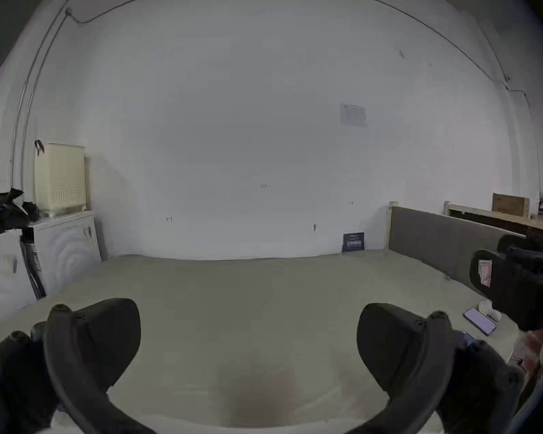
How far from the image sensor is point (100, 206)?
110.3 centimetres

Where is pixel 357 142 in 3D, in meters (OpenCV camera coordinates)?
(0.631, -0.526, 1.250)

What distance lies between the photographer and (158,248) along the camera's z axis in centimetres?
119.4

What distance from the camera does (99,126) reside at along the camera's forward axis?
992mm

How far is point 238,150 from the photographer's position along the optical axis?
117.1 centimetres

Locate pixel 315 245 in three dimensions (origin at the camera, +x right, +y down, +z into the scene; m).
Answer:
(0.305, 0.200, 1.313)

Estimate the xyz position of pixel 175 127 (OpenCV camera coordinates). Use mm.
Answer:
(-629, -603, 1094)

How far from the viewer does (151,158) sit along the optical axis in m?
1.106

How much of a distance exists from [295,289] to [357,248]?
74.8 cm

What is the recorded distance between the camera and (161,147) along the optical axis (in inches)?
43.43

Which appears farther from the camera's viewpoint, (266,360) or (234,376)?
(266,360)

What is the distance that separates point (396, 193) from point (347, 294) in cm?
99.2

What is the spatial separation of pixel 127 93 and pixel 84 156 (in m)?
0.623

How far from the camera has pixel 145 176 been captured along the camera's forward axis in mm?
1119

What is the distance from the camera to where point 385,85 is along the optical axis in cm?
119.1

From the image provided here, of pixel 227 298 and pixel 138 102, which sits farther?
pixel 138 102

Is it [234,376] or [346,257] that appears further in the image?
[346,257]

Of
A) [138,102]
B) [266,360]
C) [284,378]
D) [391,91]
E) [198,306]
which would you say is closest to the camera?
[284,378]

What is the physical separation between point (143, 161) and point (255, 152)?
778 millimetres

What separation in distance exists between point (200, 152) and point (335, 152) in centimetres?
90.4

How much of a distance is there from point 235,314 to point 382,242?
1.235 metres

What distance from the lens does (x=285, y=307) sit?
70.0 cm

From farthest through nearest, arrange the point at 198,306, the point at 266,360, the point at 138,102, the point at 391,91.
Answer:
the point at 391,91 > the point at 138,102 > the point at 198,306 > the point at 266,360
